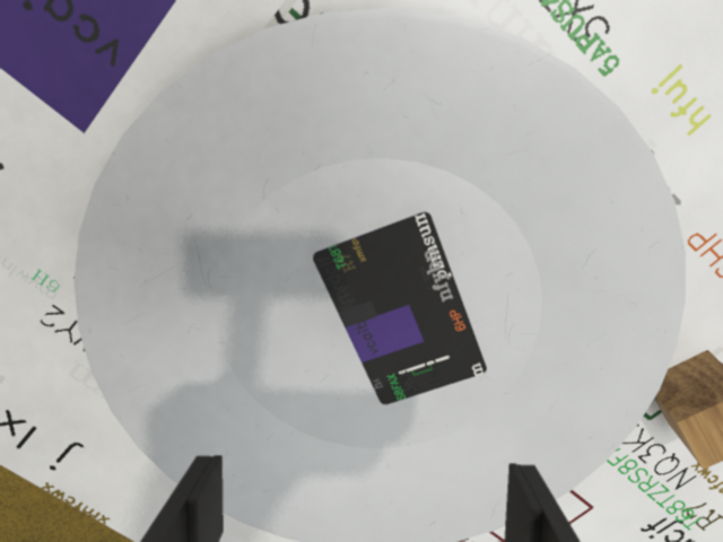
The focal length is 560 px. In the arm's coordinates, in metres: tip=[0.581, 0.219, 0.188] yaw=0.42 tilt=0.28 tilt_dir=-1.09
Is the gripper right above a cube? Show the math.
Cube: pixel (696, 405)
Going straight down, the gripper lands at: (364, 279)
Gap right in the image ≈ 0.145 m
Gap up in the image ≈ -0.047 m
Image right, in the arm's axes = (cos(yaw), sin(yaw)) = (cos(0.42), sin(0.42)) = (0.913, 0.408)
Image up, in the arm's axes = (-sin(yaw), cos(yaw)) = (-0.408, 0.913)
Move = gap right × image right + gap up × image up = 0.145 × (0.913, 0.408) + (-0.047) × (-0.408, 0.913) = (0.152, 0.016) m
New position = tip + move = (0.581, 0.219) + (0.152, 0.016) = (0.733, 0.235) m
Distance to move = √(0.152² + 0.016²) = 0.153 m
Lined up (within 0.02 m)? 0.153 ≥ 0.02, so no
